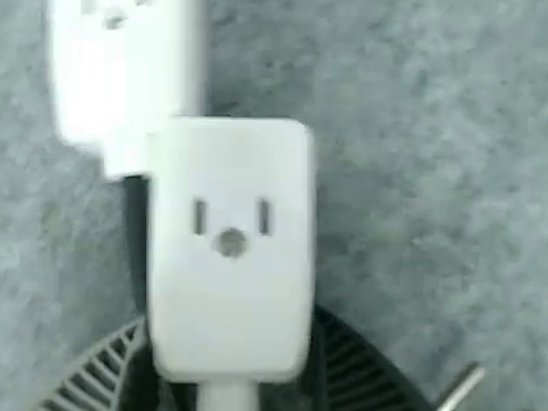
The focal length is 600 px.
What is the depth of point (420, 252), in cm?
15.1
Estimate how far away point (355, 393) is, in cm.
9.8
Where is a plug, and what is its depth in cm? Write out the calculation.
Pixel: (232, 210)
Endpoints: (149, 270), (312, 270)
Size in the image = 312 - 149 = 163 px
True size: about 2.9 cm
Distance = focal length * true size / size in the image = 600 * 2.9 / 163 = 10.7 cm
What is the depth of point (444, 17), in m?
0.157
